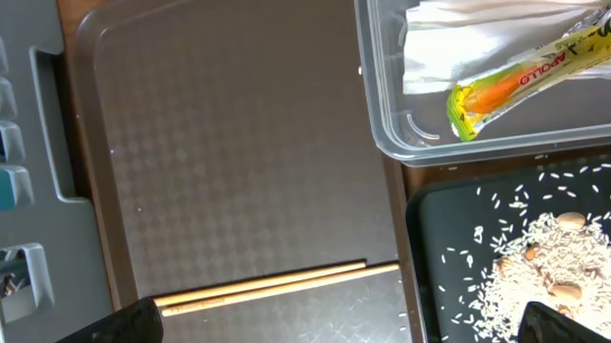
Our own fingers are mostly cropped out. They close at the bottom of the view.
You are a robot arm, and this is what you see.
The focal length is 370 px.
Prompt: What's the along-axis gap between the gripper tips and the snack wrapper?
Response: 19.3 centimeters

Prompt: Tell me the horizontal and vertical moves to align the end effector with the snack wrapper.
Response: Right 10.6 centimeters; up 3.3 centimeters

